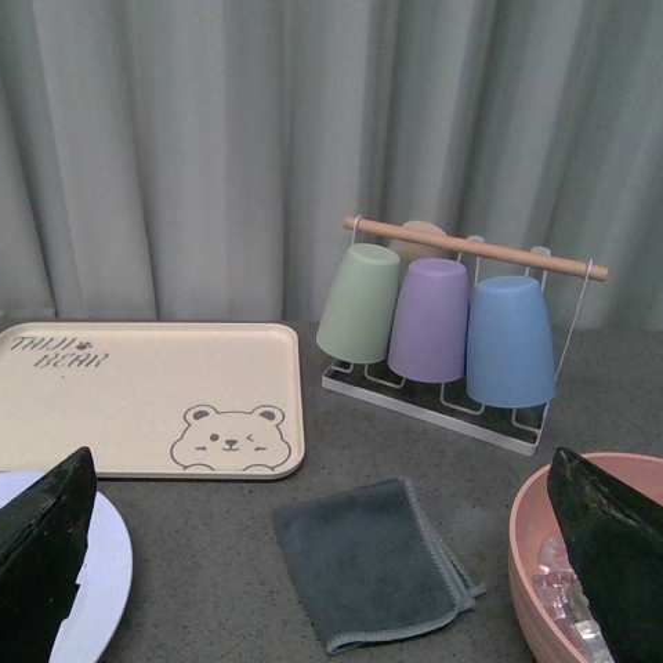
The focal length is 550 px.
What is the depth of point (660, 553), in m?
0.075
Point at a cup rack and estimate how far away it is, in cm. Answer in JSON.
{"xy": [445, 406], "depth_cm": 58.6}
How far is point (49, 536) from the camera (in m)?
0.077
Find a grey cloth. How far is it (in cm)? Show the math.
Location: (377, 579)
Opposite edges: (295, 589), (441, 540)
Span in the image = √((441 − 295)² + (589 − 540)²) = 154 px
Physical span ≈ 12.3 cm
Depth = focal length × physical span ÷ span in the image = 550 × 12.3 ÷ 154 = 43.9 cm
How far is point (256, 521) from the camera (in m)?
0.461
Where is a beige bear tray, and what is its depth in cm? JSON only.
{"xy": [169, 399], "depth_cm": 60.7}
